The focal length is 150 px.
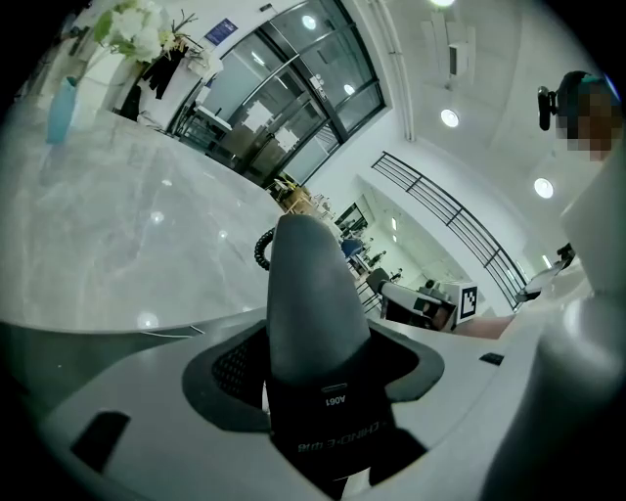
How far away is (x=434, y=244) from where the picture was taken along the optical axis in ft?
11.805

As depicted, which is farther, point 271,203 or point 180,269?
point 271,203

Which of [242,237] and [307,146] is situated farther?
[307,146]

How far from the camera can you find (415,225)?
398.5cm

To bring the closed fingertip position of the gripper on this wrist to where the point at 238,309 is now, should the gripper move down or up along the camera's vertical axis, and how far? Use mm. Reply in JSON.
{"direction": "down", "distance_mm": 35}

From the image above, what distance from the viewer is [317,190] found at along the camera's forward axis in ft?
14.295

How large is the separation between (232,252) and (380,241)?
710.4 centimetres

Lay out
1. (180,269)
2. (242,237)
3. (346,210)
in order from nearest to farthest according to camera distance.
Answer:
(180,269) < (242,237) < (346,210)

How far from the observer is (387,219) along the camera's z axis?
5731 mm

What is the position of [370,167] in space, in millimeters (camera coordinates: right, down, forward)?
(1951, -2839, 4585)

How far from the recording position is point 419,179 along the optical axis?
365.0cm

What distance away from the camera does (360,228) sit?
6.370 metres

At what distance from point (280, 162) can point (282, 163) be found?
55mm

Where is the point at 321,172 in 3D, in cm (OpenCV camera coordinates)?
(20.8, -220.5, 396.8)

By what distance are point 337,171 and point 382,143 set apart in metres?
1.989

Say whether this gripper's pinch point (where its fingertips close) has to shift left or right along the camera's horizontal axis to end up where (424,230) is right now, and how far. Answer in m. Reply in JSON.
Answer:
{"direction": "right", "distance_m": 3.133}

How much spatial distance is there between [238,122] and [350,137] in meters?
3.083

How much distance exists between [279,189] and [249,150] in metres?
1.159

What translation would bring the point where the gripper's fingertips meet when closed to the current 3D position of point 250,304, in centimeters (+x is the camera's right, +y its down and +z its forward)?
(-10.9, 3.6, 10.9)

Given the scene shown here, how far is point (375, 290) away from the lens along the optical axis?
2.564m

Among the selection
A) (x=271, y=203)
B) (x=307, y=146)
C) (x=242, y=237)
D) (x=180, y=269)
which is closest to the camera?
(x=180, y=269)

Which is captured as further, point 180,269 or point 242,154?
point 242,154

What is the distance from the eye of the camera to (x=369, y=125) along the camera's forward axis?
3474 mm

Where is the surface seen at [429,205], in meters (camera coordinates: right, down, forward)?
(3.281, -1.230, 3.478)

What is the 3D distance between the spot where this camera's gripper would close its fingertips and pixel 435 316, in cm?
19.2

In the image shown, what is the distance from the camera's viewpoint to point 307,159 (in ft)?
12.169

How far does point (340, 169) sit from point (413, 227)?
294.9 cm
